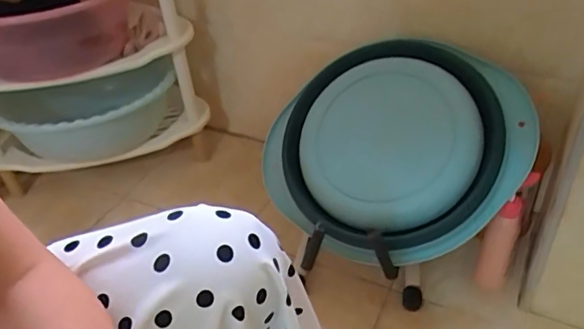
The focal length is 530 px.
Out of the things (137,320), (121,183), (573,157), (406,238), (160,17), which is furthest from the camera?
(121,183)

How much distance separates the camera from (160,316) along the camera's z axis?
0.344 meters

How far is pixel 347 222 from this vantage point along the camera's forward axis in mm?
809

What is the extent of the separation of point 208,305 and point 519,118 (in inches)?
24.01

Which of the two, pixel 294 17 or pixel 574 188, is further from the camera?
pixel 294 17

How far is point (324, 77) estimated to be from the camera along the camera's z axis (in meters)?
0.927

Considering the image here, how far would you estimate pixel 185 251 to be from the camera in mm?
355

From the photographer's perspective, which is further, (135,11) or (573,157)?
(135,11)

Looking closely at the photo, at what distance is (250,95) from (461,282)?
59.7cm

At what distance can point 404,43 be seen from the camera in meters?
0.857

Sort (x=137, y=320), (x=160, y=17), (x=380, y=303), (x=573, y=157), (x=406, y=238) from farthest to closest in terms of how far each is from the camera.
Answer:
(x=160, y=17) → (x=380, y=303) → (x=406, y=238) → (x=573, y=157) → (x=137, y=320)

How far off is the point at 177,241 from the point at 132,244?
0.104 ft

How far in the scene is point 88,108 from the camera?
1.207 m

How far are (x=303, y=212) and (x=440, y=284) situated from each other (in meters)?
0.273

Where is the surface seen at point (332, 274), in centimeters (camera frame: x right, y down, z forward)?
(7.2, 19.6, 93.3)

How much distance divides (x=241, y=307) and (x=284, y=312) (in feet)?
0.157

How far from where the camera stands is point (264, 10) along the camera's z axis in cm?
103.4

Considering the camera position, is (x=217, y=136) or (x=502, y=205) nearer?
(x=502, y=205)

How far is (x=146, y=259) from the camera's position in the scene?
0.356m

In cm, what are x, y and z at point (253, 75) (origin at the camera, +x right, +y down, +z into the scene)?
(-8.4, -19.5, 114.4)

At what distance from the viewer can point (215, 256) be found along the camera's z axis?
1.162 feet

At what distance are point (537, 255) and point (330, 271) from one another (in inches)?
13.34

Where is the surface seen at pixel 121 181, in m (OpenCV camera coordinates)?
(-0.401, 0.040, 1.231)
